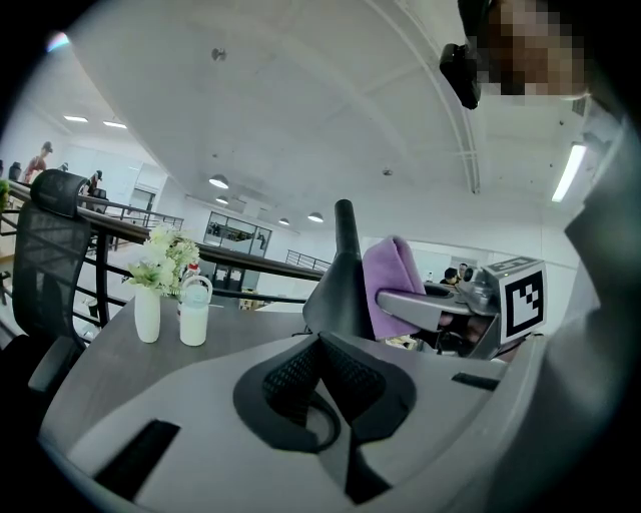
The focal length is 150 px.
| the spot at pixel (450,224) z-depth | 2.6 m |
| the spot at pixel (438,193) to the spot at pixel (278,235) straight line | 6.1 m |
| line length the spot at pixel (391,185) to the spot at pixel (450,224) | 1.8 m |
